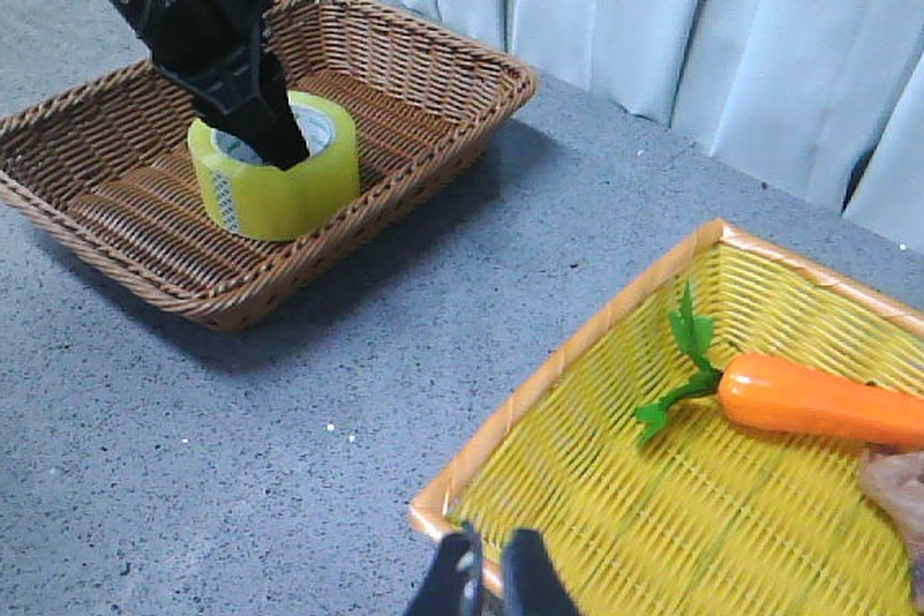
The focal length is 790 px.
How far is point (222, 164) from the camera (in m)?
0.506
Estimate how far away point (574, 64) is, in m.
0.706
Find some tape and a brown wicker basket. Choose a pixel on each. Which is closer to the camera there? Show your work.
Tape: at (260, 201), depth ≈ 51.1 cm
Brown wicker basket: at (91, 162), depth ≈ 56.3 cm
Compare the depths: 51.1 < 56.3
Closer to the camera: tape
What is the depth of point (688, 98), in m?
0.662
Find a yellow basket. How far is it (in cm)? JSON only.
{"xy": [725, 555], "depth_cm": 40.9}
